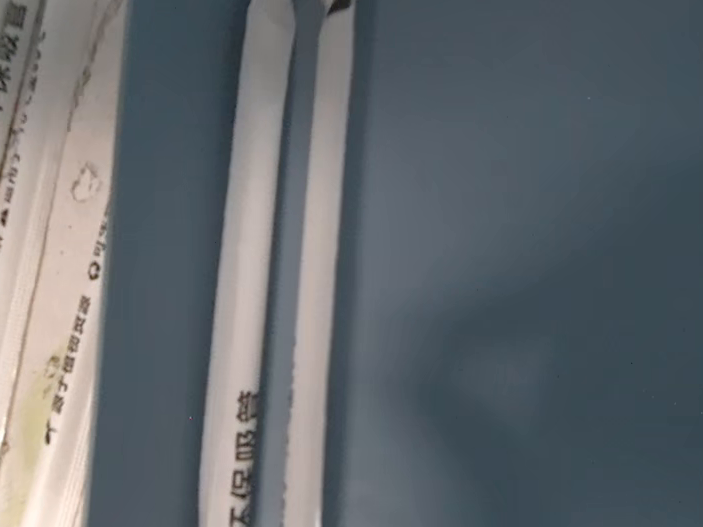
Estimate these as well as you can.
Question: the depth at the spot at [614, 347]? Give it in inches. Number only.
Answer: 5.3

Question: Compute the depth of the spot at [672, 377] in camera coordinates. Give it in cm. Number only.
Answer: 13.3

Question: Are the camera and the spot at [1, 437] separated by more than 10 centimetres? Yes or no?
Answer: yes

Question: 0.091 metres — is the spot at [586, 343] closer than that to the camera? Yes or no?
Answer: no

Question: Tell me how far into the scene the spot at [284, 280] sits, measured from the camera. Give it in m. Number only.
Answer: 0.141

